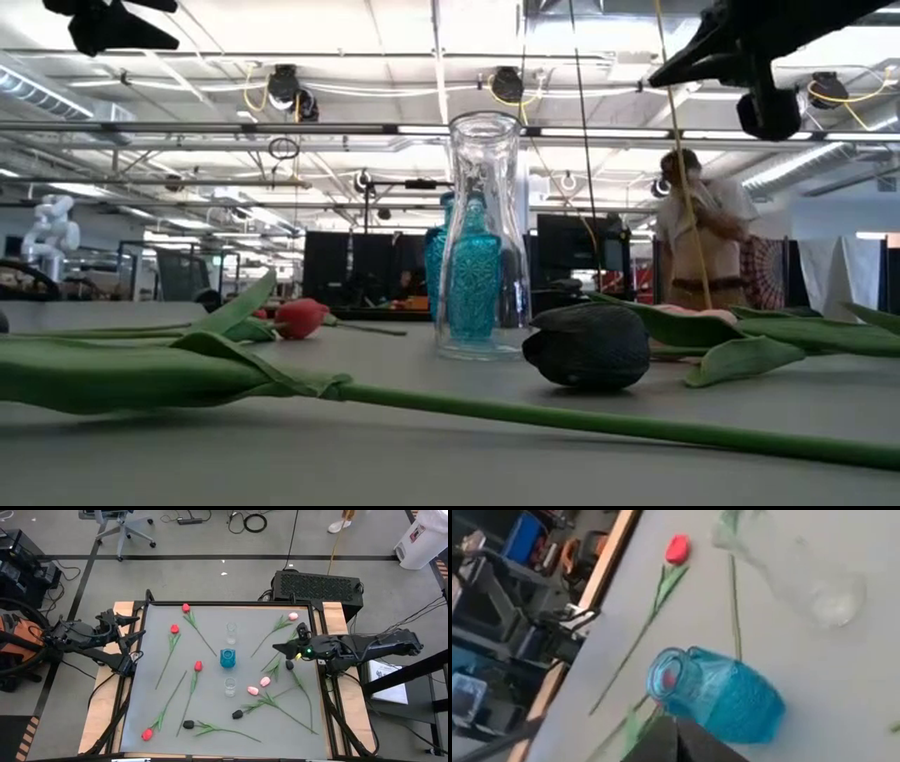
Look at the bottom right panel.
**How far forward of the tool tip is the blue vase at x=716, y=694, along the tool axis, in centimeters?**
Close to 17.6 cm.

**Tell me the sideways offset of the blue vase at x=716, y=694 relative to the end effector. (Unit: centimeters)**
Something like 4.8 cm to the right.

